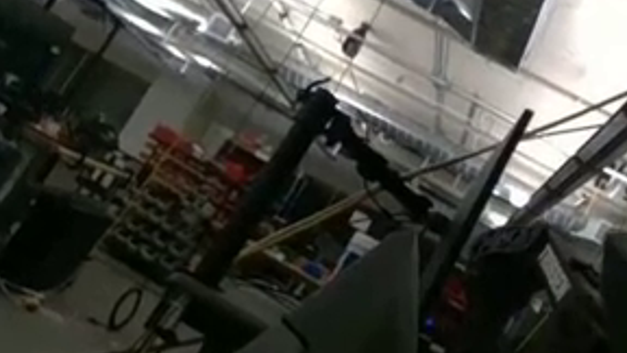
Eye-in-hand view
What's farther from the viewpoint: the surface at (170, 175) or the surface at (475, 3)?
[A] the surface at (170, 175) [B] the surface at (475, 3)
A
For this image, is the camera closer to the surface at (40, 201) or not, when compared with the surface at (358, 79)?
[A] No [B] Yes
B
Tell me the distance from the camera to the surface at (399, 29).
[A] 733 centimeters [B] 484 centimeters
B
